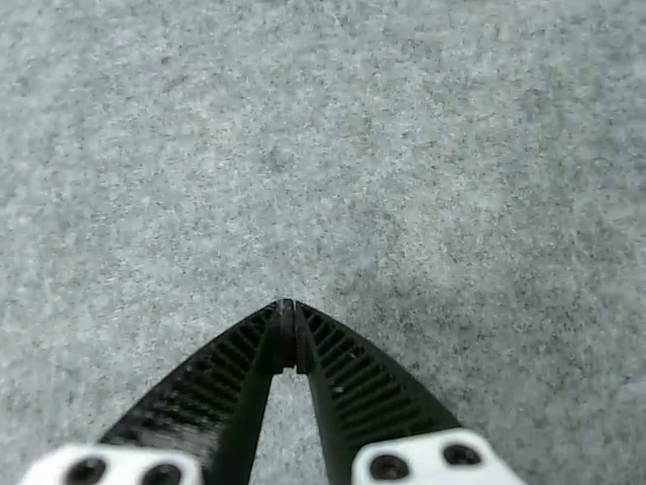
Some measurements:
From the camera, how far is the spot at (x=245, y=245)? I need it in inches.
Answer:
6.7 inches
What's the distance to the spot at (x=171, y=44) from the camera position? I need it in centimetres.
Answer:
20.1 centimetres
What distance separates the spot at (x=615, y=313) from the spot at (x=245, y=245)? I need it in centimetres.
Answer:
12.3 centimetres
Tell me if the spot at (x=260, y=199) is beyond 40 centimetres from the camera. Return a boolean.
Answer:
false
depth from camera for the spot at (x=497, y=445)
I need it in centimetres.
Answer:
13.7 centimetres
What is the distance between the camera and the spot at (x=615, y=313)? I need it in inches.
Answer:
5.6 inches
